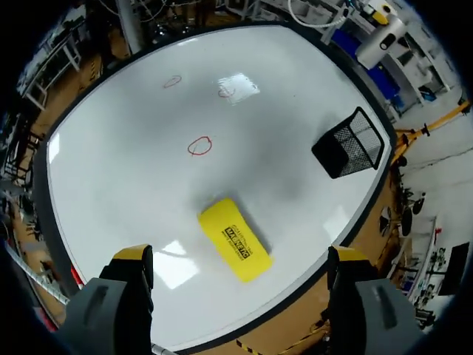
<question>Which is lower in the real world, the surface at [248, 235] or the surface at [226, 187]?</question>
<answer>surface at [226, 187]</answer>
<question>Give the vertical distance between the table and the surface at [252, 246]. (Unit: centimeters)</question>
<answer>2.7</answer>
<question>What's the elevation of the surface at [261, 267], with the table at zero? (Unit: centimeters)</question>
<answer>2.8</answer>
